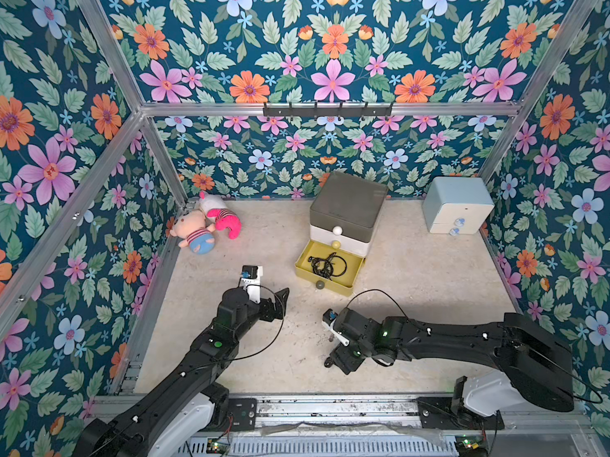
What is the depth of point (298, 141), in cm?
106.0
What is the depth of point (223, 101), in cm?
94.5
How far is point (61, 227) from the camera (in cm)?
63.7
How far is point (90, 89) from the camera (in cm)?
76.0
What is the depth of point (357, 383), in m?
0.800
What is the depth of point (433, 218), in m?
1.057
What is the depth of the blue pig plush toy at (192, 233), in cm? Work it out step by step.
Actual size ≈ 12.5 cm
Opposite edges: (178, 245), (206, 221)
Size in the image = √((206 − 178)² + (245 − 221)²) = 37 px
Focal length ≈ 300 px
Depth = focal length × actual size / size in the image = 300 × 12.5 / 37 = 101.4 cm
